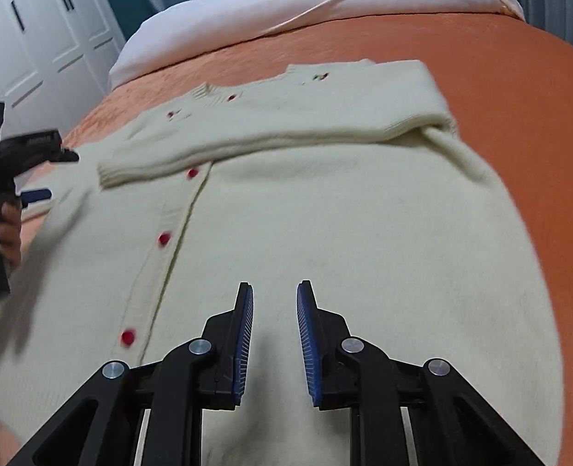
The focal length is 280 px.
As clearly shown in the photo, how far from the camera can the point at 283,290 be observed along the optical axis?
0.513 feet

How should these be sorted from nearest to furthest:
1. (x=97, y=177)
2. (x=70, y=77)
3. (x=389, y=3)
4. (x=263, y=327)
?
(x=263, y=327), (x=97, y=177), (x=389, y=3), (x=70, y=77)

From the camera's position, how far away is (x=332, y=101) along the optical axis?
0.941 ft

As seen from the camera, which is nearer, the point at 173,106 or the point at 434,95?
the point at 434,95

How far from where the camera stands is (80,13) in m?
1.026

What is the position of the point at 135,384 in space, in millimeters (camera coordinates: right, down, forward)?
(-43, 45, 66)

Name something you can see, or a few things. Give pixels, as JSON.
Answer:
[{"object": "orange plush bedspread", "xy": [548, 104]}, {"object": "white panelled wardrobe", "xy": [10, 26]}]

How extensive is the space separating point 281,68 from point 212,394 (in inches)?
20.08

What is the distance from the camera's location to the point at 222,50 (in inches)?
28.53

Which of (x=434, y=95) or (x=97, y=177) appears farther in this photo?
(x=97, y=177)

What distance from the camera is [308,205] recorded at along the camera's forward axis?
0.631ft

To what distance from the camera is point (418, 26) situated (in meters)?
0.543

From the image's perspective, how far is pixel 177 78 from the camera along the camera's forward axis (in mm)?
613

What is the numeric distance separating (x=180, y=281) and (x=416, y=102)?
0.245 meters

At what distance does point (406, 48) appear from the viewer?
421 mm

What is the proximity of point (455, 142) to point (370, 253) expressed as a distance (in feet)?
0.388

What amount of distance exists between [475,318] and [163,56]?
3.376 feet

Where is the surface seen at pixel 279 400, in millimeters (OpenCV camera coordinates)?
(-3, 79, 118)
